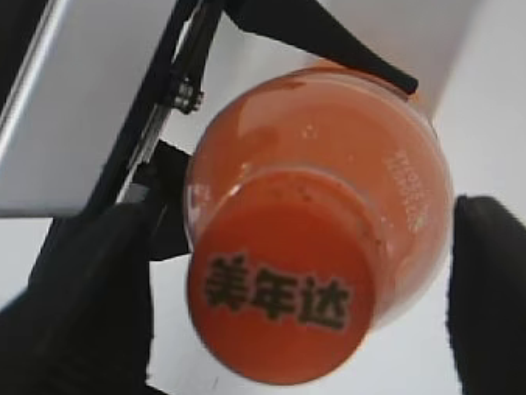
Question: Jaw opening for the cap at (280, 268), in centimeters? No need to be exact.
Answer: The breadth of the cap at (280, 268) is about 3 centimeters.

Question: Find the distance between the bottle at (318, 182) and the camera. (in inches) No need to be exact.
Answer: Seen from the camera, the bottle at (318, 182) lies at a depth of 5 inches.

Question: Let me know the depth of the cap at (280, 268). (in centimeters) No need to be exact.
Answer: The camera is separated from the cap at (280, 268) by 11 centimeters.

